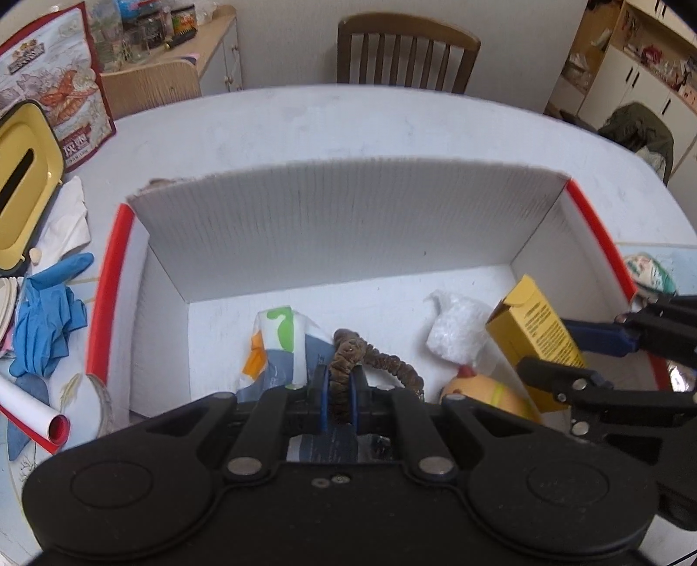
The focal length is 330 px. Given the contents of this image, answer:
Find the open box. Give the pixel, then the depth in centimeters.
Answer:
(331, 208), 17.3 centimeters

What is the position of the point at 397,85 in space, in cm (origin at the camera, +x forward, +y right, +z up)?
(88.5, 18.1, 69.1)

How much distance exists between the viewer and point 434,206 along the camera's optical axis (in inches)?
7.24

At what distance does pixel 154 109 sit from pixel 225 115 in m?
0.14

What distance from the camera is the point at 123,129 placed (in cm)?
33.9

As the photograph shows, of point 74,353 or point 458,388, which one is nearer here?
point 458,388

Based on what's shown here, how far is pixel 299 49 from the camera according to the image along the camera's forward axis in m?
0.80

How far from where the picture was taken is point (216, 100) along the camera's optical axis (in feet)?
1.21

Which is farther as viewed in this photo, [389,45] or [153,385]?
[389,45]

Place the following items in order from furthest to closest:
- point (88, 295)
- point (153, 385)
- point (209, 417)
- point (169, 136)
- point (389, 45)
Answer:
point (389, 45)
point (169, 136)
point (88, 295)
point (153, 385)
point (209, 417)

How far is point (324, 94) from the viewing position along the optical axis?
0.38 metres

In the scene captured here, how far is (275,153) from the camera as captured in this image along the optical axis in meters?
0.31

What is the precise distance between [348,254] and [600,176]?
47.2cm

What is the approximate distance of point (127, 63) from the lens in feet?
1.42

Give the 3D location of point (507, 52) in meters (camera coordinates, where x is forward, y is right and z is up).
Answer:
(0.825, 0.609, 0.903)

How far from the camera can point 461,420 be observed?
7.7cm

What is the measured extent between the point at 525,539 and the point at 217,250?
19.0cm

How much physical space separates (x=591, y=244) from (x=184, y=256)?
25.2 cm
